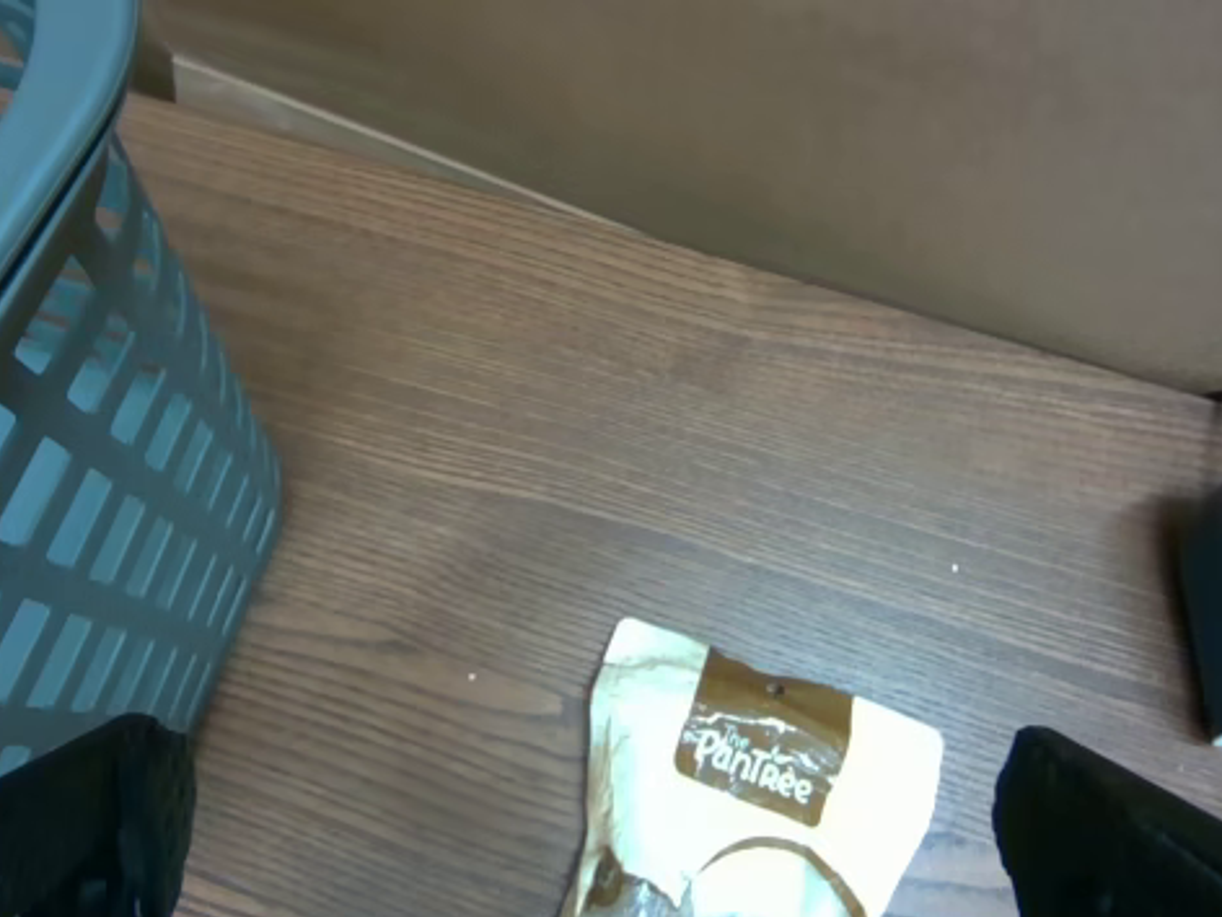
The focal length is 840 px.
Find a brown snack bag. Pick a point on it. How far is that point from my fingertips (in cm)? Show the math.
Where the fingertips would meet: at (577, 766), depth ≈ 9.5 cm
Brown snack bag: at (765, 778), depth ≈ 35.7 cm
Ahead = object depth − fingertip depth = 35.7 − 9.5 = 26.2 cm
Right of the fingertips ≈ 7.7 cm
Down from the fingertips ≈ 9.8 cm
Straight-line distance = √(ahead² + right² + down²) = √(26.2² + 7.7² + 9.8²) = 29.0 cm
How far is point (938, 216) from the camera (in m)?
0.416
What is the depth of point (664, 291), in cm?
47.0
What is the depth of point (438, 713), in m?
0.387
